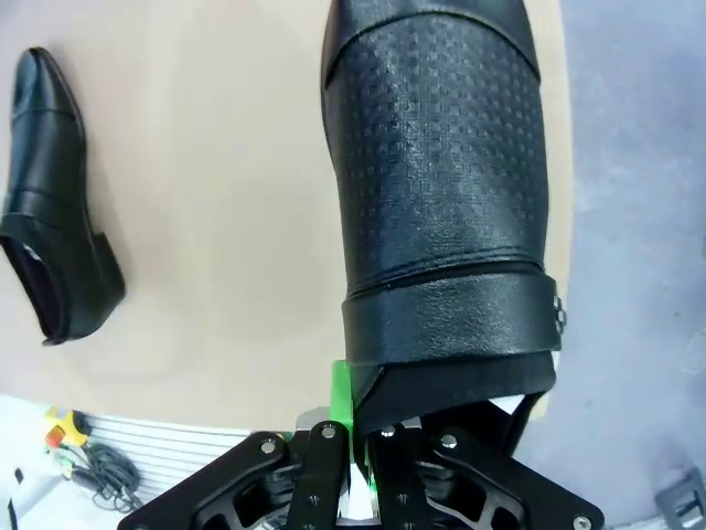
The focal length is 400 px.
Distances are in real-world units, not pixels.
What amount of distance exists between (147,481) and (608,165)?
152.9 centimetres

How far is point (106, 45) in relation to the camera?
0.26m

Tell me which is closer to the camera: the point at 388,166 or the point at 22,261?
the point at 388,166

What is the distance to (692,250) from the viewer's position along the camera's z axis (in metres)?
1.10

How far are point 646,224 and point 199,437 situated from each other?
1425 mm

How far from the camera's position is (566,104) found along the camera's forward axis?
0.809 ft

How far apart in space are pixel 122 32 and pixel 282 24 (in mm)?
144

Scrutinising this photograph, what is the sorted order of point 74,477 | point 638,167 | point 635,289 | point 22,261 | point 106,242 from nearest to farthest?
point 22,261, point 106,242, point 74,477, point 638,167, point 635,289

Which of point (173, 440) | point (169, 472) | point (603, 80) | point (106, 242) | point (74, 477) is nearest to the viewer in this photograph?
point (106, 242)

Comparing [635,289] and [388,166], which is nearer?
[388,166]

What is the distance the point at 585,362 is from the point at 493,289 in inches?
60.87

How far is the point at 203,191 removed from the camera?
30.7 cm

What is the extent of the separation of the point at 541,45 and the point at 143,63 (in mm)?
306

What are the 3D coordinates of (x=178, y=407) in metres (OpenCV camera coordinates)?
(-0.202, 0.156, 0.418)

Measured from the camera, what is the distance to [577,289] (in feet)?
4.02

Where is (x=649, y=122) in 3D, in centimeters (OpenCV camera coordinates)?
(94.6, -48.1, 96.7)

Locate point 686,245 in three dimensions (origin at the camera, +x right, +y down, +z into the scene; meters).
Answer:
(1.215, -0.099, 1.097)

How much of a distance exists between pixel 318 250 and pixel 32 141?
265 mm

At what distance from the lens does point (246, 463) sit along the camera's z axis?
0.291 ft

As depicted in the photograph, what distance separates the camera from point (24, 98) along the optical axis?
0.791ft

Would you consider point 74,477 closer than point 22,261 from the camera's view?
No

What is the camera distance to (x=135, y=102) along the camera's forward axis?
0.915 ft

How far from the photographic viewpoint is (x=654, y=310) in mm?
1211
